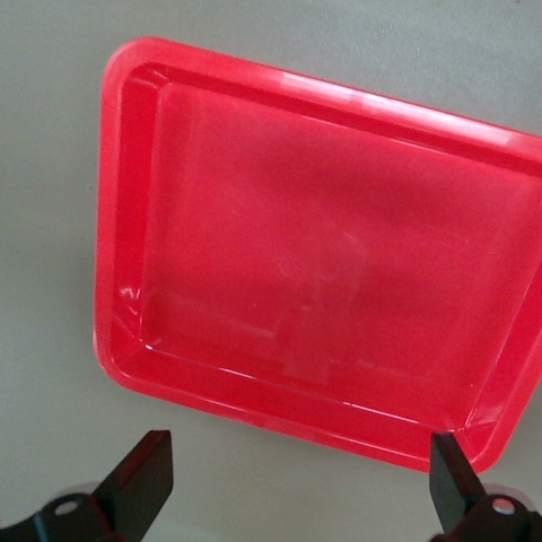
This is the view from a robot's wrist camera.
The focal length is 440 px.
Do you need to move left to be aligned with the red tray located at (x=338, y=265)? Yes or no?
No
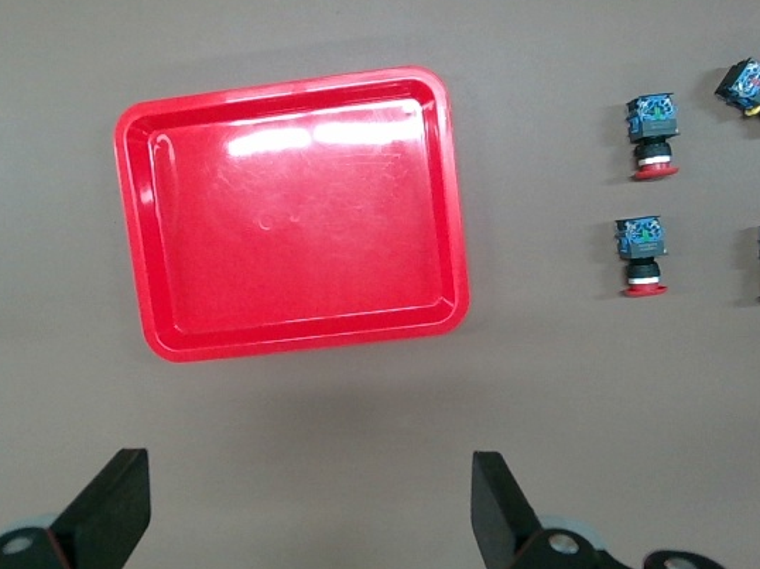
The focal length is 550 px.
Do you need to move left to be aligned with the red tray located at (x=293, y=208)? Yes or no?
Yes
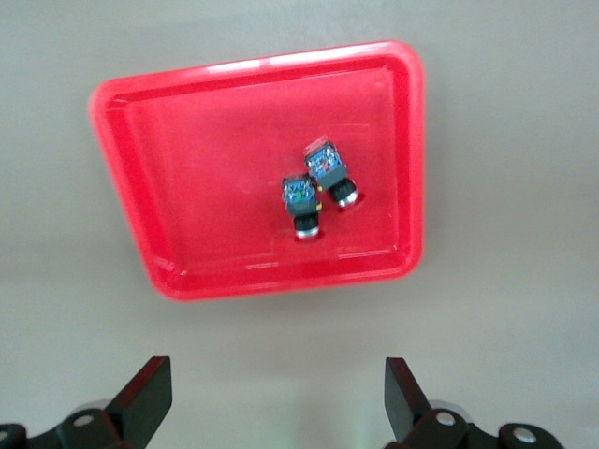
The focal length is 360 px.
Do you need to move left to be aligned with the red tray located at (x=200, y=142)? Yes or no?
Yes
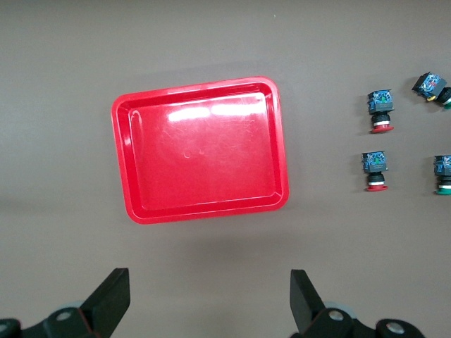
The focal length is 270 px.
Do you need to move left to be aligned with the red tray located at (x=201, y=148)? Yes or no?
Yes
